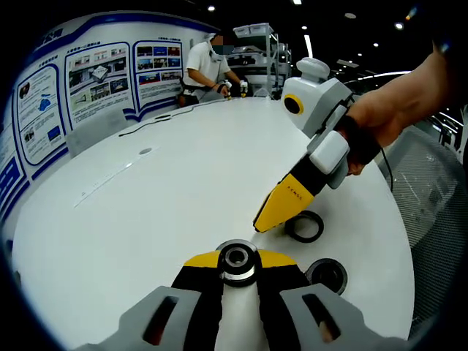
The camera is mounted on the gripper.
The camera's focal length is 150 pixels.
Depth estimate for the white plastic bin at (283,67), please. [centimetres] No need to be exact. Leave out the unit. 268
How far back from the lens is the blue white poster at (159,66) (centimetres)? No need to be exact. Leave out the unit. 168
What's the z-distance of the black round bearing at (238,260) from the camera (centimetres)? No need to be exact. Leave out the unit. 12
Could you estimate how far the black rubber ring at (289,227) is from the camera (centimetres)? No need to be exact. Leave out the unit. 16
